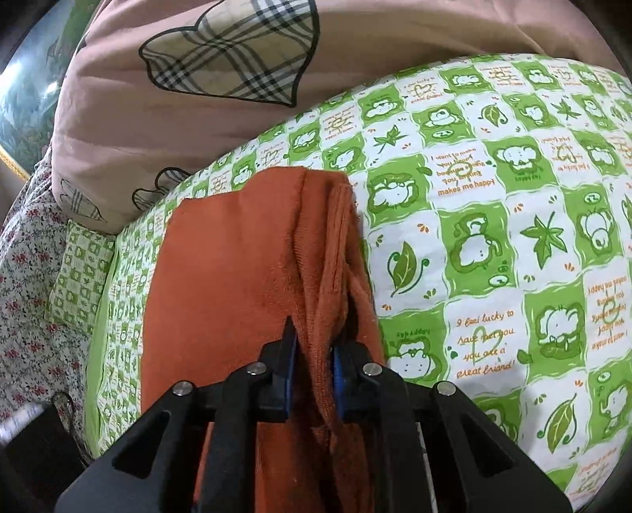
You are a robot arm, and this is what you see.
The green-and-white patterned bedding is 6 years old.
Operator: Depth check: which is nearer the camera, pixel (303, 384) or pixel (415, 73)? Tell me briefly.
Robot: Pixel (303, 384), by the look of it.
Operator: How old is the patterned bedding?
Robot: 6 years
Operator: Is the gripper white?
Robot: No, it's black.
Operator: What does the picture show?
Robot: A black gripper holds a rust-orange fuzzy cloth over green-and-white patterned bedding, with pink fabric bearing plaid hearts behind it.
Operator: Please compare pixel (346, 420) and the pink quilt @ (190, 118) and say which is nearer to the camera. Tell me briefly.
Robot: Pixel (346, 420).
